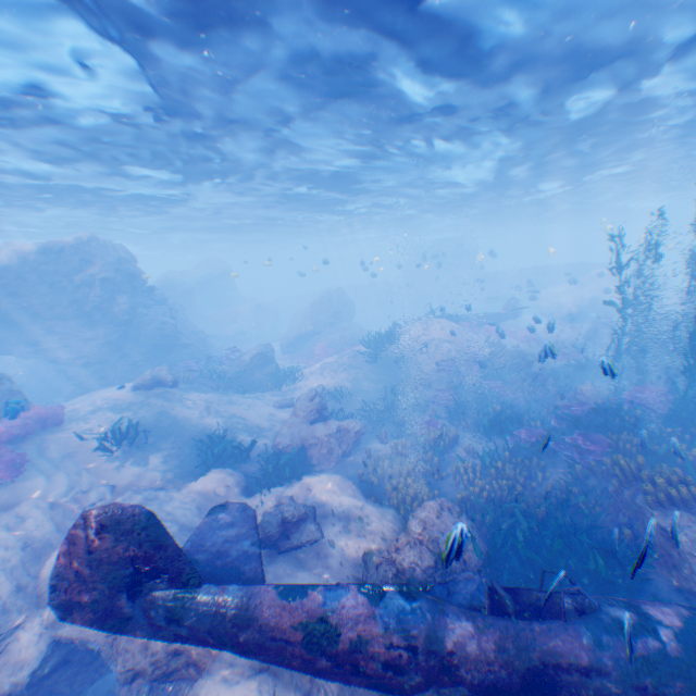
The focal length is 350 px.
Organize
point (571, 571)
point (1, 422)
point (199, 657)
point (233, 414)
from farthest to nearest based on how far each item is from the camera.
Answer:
point (233, 414), point (1, 422), point (571, 571), point (199, 657)

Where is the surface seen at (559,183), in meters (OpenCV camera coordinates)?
(16.28, -12.68, 26.78)

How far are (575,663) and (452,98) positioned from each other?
15.6 meters

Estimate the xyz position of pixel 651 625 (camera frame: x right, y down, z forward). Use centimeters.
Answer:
(433, 395, 495)

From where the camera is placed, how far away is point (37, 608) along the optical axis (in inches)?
306

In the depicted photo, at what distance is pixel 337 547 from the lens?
7797 millimetres

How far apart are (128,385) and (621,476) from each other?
1984cm

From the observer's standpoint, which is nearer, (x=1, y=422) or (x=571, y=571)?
(x=571, y=571)

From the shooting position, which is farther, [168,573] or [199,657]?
[199,657]

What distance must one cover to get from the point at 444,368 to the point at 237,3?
15.7 meters

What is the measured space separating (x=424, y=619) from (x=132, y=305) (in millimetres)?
22134

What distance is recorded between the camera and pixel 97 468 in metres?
11.0

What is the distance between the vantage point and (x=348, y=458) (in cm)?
1295

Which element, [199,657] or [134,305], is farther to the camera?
[134,305]

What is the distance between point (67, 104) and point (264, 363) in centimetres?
1515

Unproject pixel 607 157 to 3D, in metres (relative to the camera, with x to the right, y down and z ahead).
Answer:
(15.67, -11.53, 21.03)

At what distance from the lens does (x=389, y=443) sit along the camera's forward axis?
1299cm

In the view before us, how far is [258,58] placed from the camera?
973 centimetres

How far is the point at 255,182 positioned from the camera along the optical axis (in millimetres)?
21078

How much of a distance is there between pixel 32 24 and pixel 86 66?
1612mm

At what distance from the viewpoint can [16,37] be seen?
835 cm

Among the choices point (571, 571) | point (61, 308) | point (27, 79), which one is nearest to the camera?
point (571, 571)

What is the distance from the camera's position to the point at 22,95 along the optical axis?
10.7 metres
